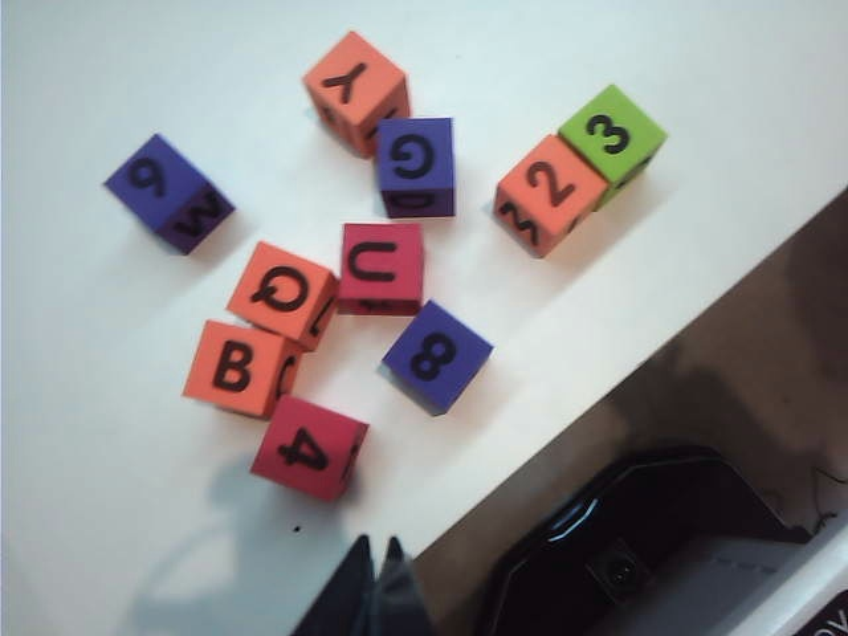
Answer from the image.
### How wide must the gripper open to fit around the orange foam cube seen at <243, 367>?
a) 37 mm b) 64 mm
b)

